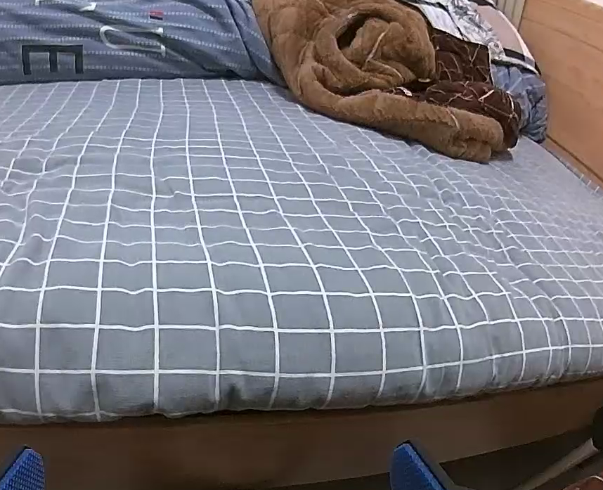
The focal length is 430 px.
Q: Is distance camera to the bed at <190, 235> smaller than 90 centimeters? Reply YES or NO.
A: YES.
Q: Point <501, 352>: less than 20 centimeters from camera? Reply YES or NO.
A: NO.
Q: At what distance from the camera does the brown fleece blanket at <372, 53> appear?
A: 94.1 centimeters.
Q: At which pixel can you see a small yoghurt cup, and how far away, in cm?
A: I'd need a view that shows the small yoghurt cup, and this one doesn't.
